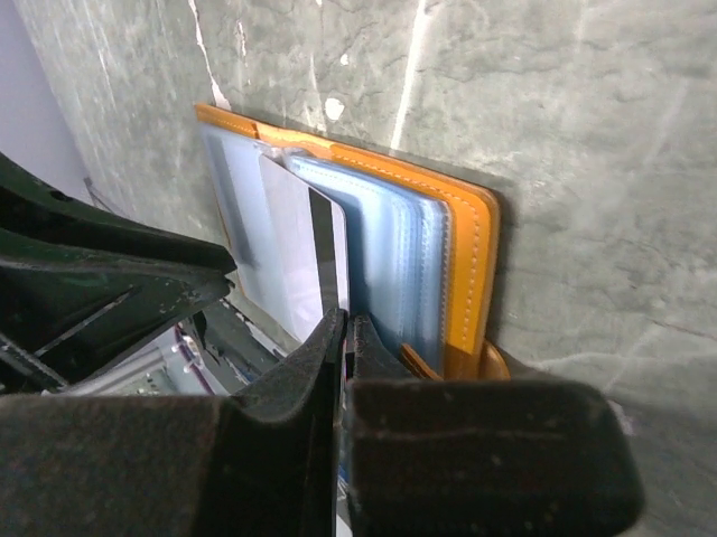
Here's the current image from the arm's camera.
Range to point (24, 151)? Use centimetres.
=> 55.7cm.
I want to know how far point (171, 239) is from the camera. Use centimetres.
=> 20.2cm.
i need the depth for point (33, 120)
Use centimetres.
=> 55.1cm.
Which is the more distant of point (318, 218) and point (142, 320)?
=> Point (142, 320).
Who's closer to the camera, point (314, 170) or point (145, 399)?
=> Point (145, 399).
